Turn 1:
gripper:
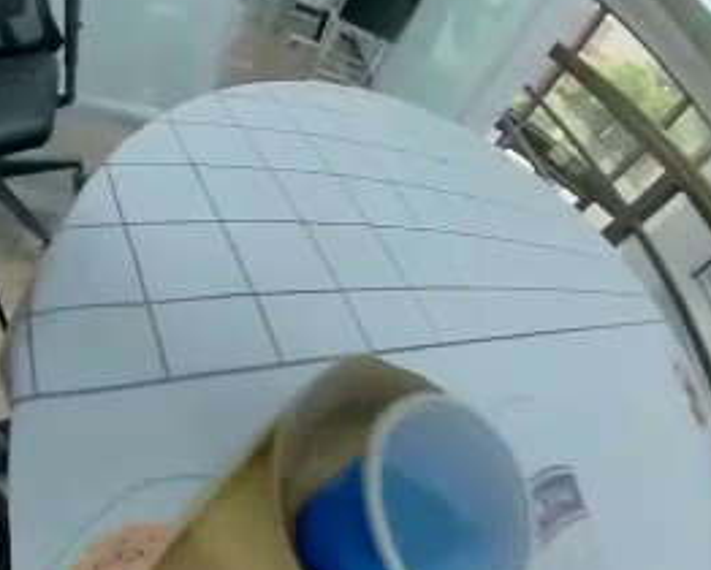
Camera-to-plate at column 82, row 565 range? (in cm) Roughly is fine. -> 11 cm
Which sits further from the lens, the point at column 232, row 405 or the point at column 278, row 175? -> the point at column 278, row 175
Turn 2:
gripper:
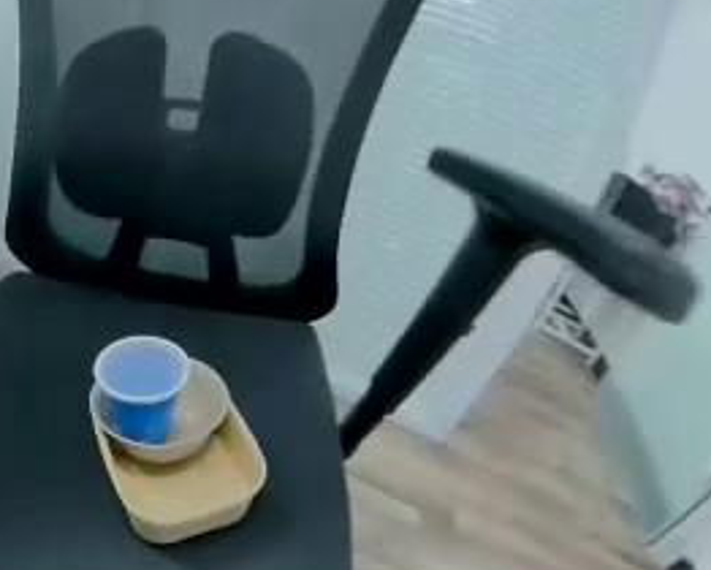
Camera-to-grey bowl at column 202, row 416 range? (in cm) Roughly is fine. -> 30 cm
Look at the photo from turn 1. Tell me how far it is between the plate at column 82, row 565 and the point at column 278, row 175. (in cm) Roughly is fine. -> 34 cm
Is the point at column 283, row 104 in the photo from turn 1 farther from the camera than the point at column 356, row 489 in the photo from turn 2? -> no
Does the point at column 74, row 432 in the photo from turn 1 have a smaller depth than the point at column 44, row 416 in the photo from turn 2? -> yes
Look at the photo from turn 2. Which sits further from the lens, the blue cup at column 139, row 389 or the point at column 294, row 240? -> the point at column 294, row 240
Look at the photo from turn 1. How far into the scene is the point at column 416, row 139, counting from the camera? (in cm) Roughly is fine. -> 59 cm
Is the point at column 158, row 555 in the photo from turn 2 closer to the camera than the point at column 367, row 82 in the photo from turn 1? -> yes
